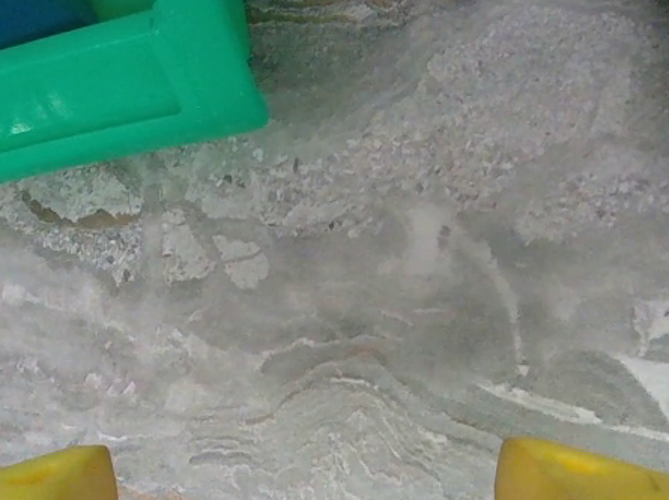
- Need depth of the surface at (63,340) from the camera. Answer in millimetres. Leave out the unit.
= 160
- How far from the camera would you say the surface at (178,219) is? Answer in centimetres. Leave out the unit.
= 15.4
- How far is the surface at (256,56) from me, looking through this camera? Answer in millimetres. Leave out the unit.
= 151
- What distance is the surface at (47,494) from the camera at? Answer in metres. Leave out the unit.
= 0.071
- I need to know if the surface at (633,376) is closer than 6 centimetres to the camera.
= No.
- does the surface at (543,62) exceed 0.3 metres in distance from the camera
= No.
